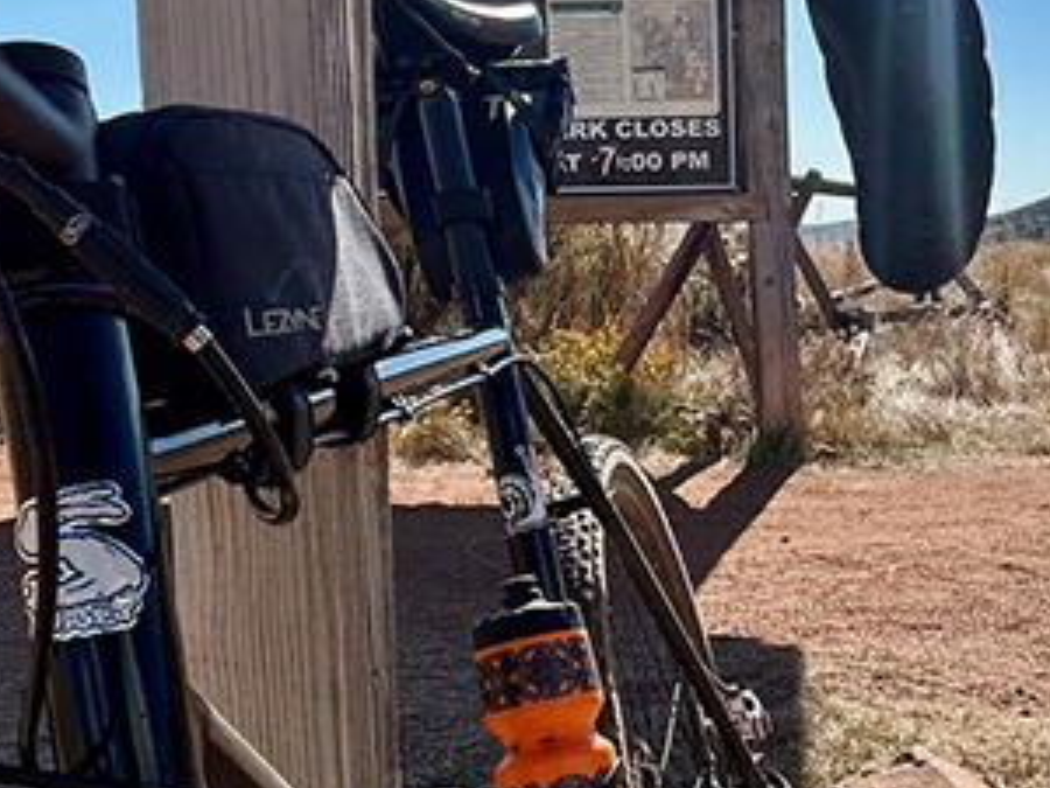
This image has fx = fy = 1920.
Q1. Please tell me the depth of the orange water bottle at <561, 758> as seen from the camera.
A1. about 113.7cm

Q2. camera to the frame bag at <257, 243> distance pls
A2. about 80.6cm

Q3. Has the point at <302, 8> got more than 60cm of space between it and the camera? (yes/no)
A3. yes

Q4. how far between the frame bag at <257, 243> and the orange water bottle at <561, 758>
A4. about 45.2cm

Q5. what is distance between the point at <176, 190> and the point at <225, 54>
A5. about 40.2cm

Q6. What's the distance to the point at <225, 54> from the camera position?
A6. about 116.7cm

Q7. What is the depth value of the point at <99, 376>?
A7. about 70.9cm

